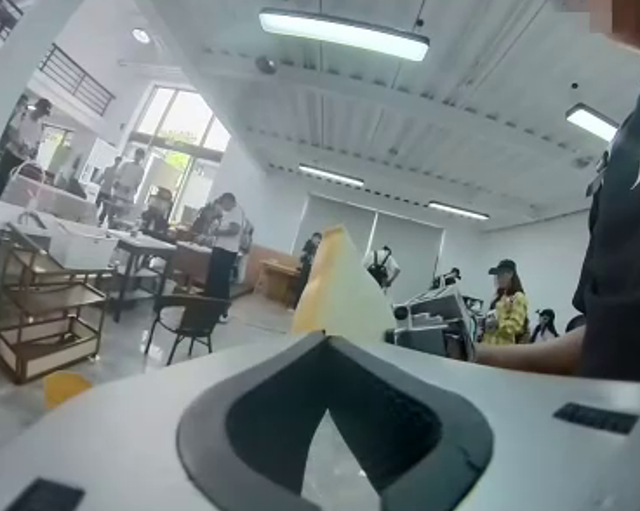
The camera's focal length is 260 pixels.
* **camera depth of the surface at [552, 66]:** 116.2 cm
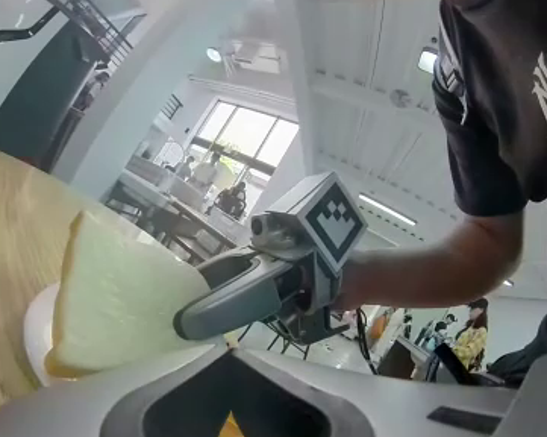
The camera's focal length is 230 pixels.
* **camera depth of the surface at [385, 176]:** 358.1 cm
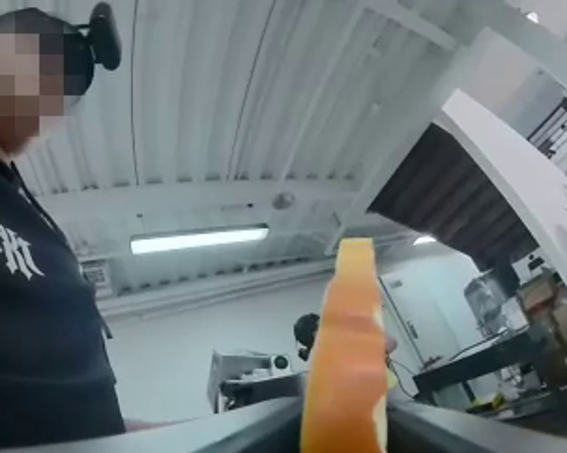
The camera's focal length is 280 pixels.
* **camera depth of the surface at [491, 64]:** 442.2 cm
